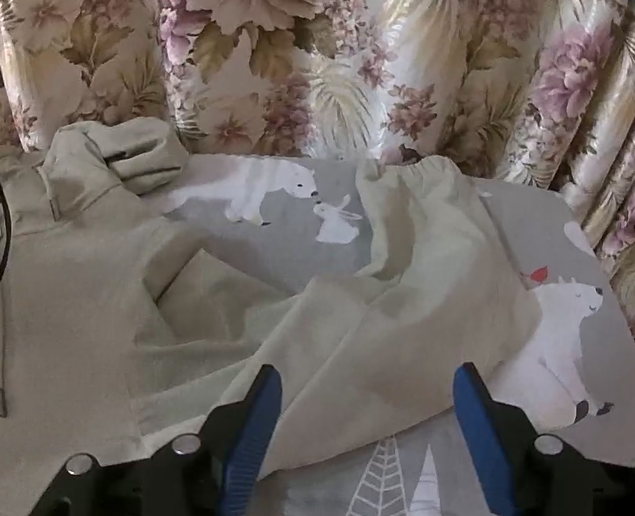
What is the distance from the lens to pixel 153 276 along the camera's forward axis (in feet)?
0.747

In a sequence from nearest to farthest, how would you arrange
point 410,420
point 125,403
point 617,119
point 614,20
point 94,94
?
point 125,403 → point 410,420 → point 614,20 → point 617,119 → point 94,94

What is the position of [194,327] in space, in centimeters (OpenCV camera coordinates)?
(-7.3, 4.0, 21.6)

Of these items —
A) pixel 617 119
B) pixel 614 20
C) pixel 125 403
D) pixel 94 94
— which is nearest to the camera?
pixel 125 403

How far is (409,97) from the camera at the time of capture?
355mm

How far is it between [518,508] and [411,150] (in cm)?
38.5

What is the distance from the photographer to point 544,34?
1.051ft

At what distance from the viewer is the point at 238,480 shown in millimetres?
74

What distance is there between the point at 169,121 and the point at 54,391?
43.3 centimetres

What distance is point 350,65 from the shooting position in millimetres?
388

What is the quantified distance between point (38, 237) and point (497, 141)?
53.5cm

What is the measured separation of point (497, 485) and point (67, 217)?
1.061 feet

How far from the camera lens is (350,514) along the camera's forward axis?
0.539 ft

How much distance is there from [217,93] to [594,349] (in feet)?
1.509

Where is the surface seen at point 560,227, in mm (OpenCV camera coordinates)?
(245, -33, 335)

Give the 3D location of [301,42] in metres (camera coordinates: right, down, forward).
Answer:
(-0.026, -0.259, 0.413)

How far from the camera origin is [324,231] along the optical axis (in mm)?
315

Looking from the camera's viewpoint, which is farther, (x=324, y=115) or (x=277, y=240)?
(x=324, y=115)

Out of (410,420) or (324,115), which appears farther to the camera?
(324,115)

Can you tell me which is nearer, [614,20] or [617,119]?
[614,20]

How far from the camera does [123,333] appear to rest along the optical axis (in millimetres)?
201

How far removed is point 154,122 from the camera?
37.5cm

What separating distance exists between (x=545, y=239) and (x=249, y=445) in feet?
1.105
